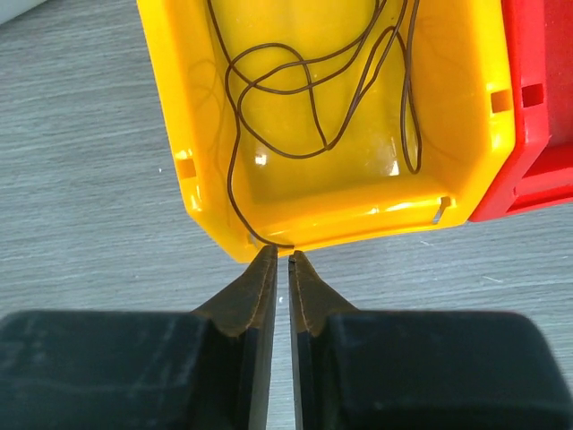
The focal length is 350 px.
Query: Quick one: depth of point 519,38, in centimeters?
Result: I'd estimate 11.4 centimeters.
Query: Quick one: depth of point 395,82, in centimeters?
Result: I'd estimate 18.9 centimeters.
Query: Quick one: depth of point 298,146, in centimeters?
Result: I'd estimate 19.8 centimeters.
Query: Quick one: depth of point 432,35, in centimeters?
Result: I'd estimate 14.5 centimeters.
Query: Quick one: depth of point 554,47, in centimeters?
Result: I'd estimate 18.2 centimeters.
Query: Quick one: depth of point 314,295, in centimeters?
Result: I'd estimate 9.4 centimeters.
